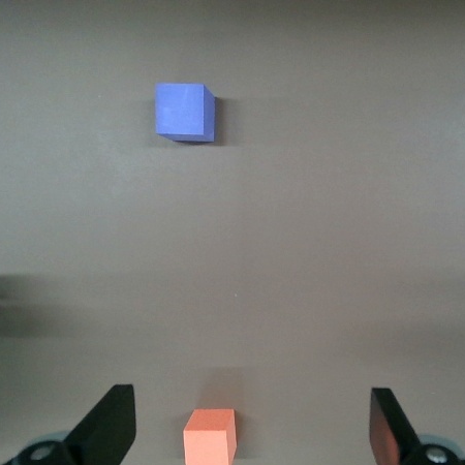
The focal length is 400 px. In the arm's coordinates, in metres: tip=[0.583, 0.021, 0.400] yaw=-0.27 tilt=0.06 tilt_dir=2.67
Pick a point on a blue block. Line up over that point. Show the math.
Blue block: at (184, 103)
Spot straight below the gripper: (288, 262)
Gap right in the image ≈ -0.121 m
Gap up in the image ≈ 0.204 m
Image right, in the arm's axes = (cos(yaw), sin(yaw)) = (cos(-0.27), sin(-0.27)) = (0.964, -0.267)
Image up, in the arm's axes = (-sin(yaw), cos(yaw)) = (0.267, 0.964)
Move = gap right * image right + gap up * image up = -0.121 * (0.964, -0.267) + 0.204 * (0.267, 0.964) = (-0.062, 0.229) m
New position = tip + move = (0.583, 0.021) + (-0.062, 0.229) = (0.521, 0.250) m
Distance to move = sqrt((-0.062)^2 + 0.229^2) = 0.237 m
Lined up before the move (within 0.02 m)? 0.237 >= 0.02, so no
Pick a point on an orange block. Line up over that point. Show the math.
Orange block: at (210, 431)
Spot straight below the gripper: (288, 262)
Gap right in the image ≈ -0.108 m
Gap up in the image ≈ -0.225 m
Image right, in the arm's axes = (cos(yaw), sin(yaw)) = (cos(-0.27), sin(-0.27)) = (0.964, -0.267)
Image up, in the arm's axes = (-sin(yaw), cos(yaw)) = (0.267, 0.964)
Move = gap right * image right + gap up * image up = -0.108 * (0.964, -0.267) + (-0.225) * (0.267, 0.964) = (-0.164, -0.188) m
New position = tip + move = (0.583, 0.021) + (-0.164, -0.188) = (0.419, -0.167) m
Distance to move = sqrt((-0.164)^2 + (-0.188)^2) = 0.249 m
Lined up before the move (within 0.02 m)? 0.249 >= 0.02, so no
